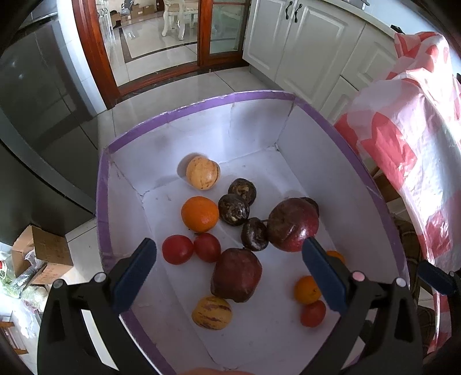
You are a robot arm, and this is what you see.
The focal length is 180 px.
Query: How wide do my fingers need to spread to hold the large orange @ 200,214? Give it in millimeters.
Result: 44 millimeters wide.
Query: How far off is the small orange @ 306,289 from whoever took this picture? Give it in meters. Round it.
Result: 0.18 meters from the camera.
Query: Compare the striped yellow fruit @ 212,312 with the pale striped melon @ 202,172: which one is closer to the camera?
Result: Going with the striped yellow fruit.
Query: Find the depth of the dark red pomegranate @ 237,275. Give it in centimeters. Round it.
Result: Close to 17 centimeters.
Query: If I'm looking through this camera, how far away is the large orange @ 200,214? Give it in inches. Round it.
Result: It's about 8 inches away.
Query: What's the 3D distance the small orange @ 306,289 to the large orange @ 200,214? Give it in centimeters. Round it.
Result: They're about 16 centimeters apart.
